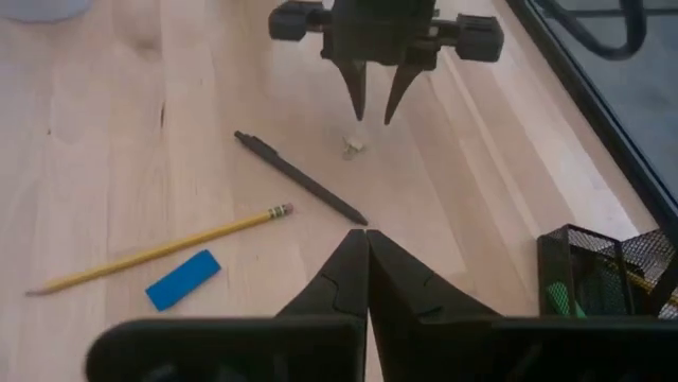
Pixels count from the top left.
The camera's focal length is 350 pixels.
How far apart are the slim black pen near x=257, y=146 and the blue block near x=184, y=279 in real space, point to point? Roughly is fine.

128 millimetres

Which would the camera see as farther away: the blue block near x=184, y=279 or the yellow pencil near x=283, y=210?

the yellow pencil

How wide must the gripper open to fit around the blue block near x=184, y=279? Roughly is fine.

20 millimetres

